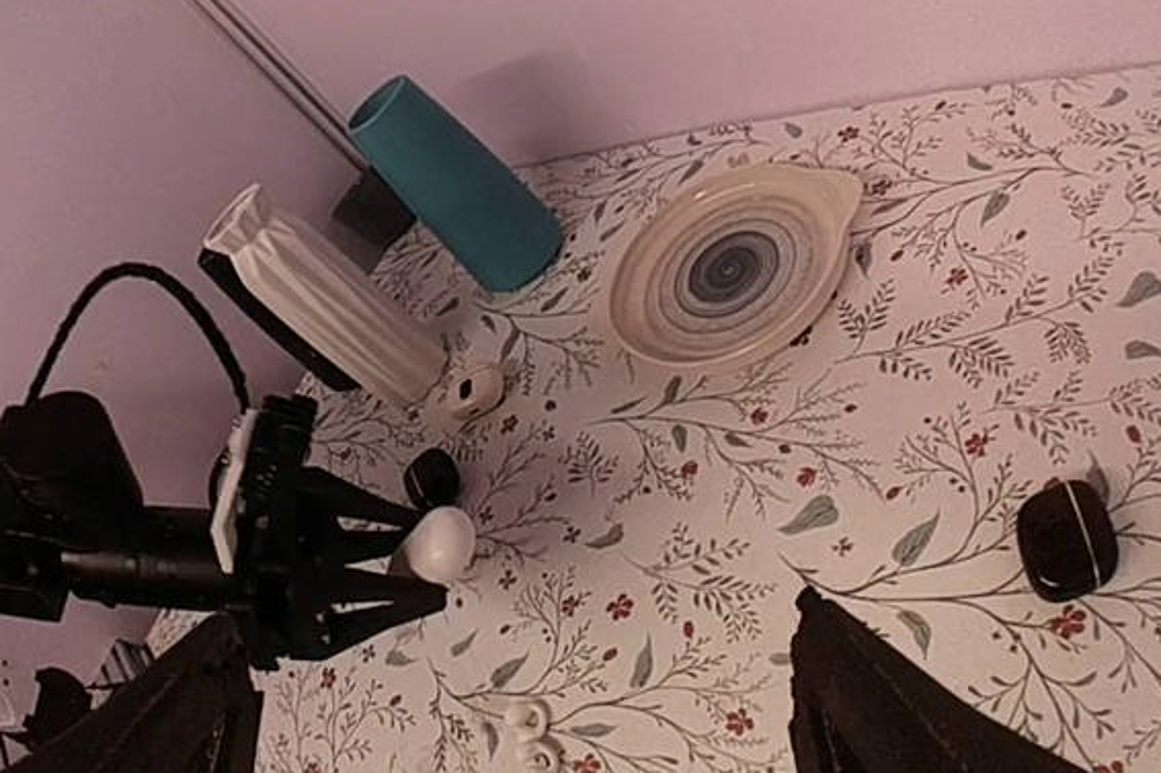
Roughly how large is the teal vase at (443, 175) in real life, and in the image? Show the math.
Physical span ~ 22.2 cm
Edge pixels: (367, 99), (540, 272)
Span in the image = sqrt((540 - 367)**2 + (272 - 99)**2) = 245 px
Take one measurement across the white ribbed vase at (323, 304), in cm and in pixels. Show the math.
Physical span ~ 7.4 cm
Edge pixels: (299, 333), (355, 267)
Span in the image = sqrt((355 - 299)**2 + (333 - 267)**2) = 87 px
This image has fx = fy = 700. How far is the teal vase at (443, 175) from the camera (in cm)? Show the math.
Distance = focal length * physical span / span in the image = 700 * 22.2 / 245 = 63.4 cm
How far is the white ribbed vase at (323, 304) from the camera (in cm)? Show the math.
Distance = focal length * physical span / span in the image = 700 * 7.4 / 87 = 59.5 cm
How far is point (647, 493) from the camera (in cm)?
41.9
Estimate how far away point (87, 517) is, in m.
0.273
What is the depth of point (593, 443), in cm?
47.4
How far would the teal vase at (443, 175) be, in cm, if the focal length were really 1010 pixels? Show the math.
Distance = focal length * physical span / span in the image = 1010 * 22.2 / 245 = 91.5 cm
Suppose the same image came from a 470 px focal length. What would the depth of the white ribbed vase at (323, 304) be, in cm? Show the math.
Distance = focal length * physical span / span in the image = 470 * 7.4 / 87 = 40.0 cm
